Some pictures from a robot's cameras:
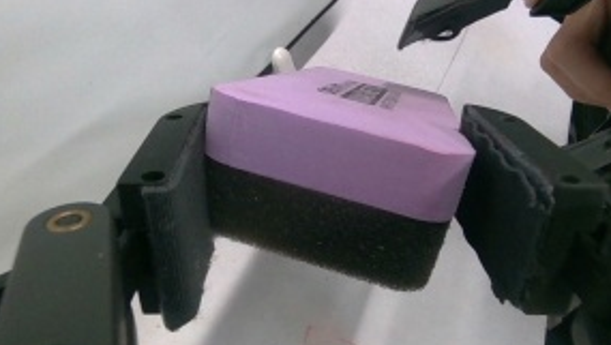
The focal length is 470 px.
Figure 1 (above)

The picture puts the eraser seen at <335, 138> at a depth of 86 millimeters.
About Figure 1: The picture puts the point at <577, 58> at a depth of 200 millimeters.
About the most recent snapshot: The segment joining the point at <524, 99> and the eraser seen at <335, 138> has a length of 322 millimeters.
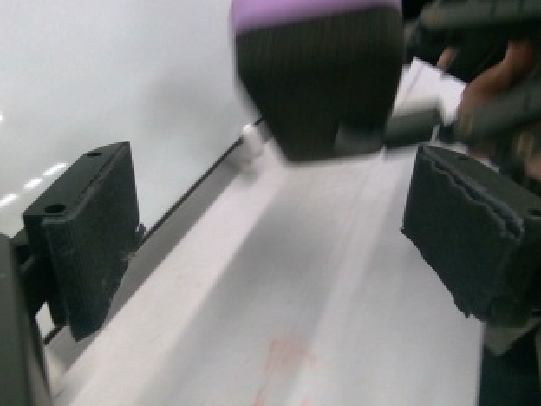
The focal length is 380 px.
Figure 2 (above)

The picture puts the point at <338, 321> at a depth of 219 millimeters.
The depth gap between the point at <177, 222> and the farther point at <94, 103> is 33 millimeters.
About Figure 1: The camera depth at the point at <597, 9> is 195 millimeters.
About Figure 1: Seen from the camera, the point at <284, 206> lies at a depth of 93 millimeters.
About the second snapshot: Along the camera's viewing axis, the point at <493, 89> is 209 millimeters out.
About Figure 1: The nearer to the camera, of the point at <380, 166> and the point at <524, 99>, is the point at <380, 166>.
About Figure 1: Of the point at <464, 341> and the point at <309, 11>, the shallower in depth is the point at <464, 341>.
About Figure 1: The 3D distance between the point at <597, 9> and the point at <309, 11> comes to 142 millimeters.
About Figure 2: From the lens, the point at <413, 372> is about 215 millimeters away.
